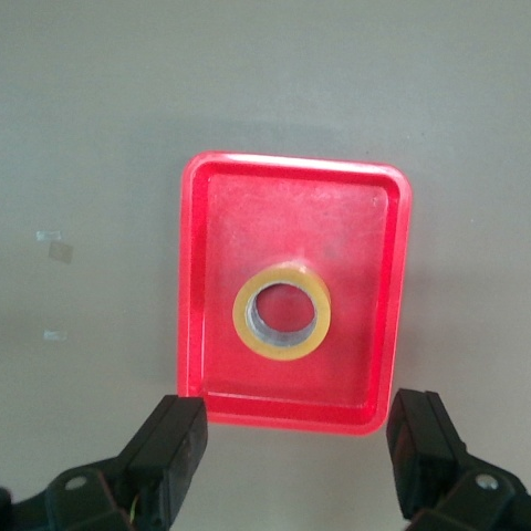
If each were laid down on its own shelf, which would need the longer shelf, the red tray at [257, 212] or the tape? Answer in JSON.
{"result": "the red tray"}
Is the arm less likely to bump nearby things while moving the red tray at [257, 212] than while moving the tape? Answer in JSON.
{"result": "no"}
